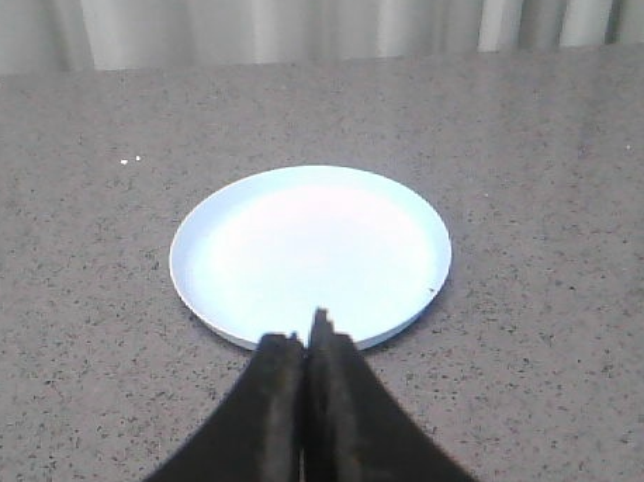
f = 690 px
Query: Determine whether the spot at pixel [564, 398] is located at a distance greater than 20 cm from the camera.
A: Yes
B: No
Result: A: Yes
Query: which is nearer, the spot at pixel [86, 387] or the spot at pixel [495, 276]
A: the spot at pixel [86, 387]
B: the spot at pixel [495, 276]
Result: A: the spot at pixel [86, 387]
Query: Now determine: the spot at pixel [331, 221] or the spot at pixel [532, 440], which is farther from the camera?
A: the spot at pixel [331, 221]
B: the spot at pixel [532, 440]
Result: A: the spot at pixel [331, 221]
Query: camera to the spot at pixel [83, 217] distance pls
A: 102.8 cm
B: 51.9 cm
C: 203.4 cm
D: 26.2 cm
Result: B: 51.9 cm
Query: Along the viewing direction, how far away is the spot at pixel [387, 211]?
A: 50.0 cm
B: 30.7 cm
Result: A: 50.0 cm
